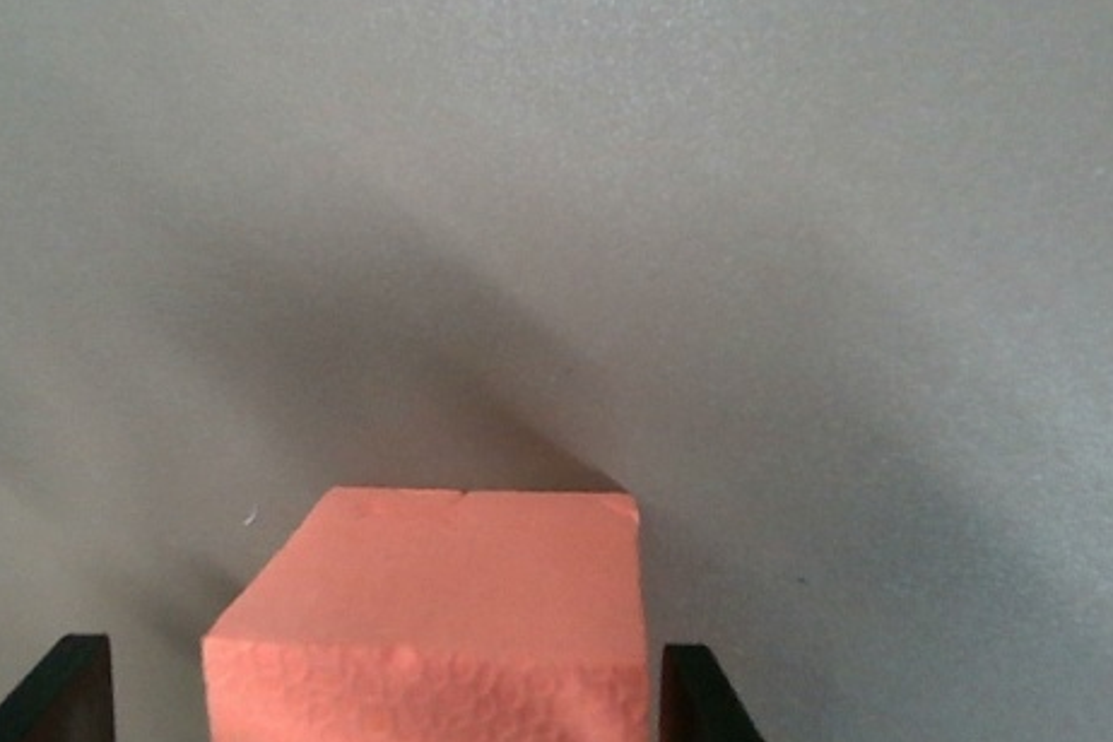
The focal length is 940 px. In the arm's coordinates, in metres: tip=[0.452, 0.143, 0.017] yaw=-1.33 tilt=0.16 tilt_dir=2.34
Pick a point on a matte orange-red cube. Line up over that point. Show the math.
Matte orange-red cube: at (434, 702)
Going straight down, the gripper lands at: (387, 690)
Gap right in the picture ≈ 0.014 m
Gap up in the picture ≈ 0.021 m
Picture right, in the arm's axes = (cos(yaw), sin(yaw)) = (cos(-1.33), sin(-1.33)) = (0.238, -0.971)
Picture up, in the arm's axes = (-sin(yaw), cos(yaw)) = (0.971, 0.238)
Move = gap right · picture right + gap up · picture up = 0.014 · (0.238, -0.971) + 0.021 · (0.971, 0.238) = (0.024, -0.009) m
Goal = tip + move = (0.452, 0.143) + (0.024, -0.009) = (0.476, 0.134) m
Distance to move = √(0.024² + (-0.009)²) = 0.026 m
Lined up before moving (within 0.02 m)? 0.026 ≥ 0.02, so no
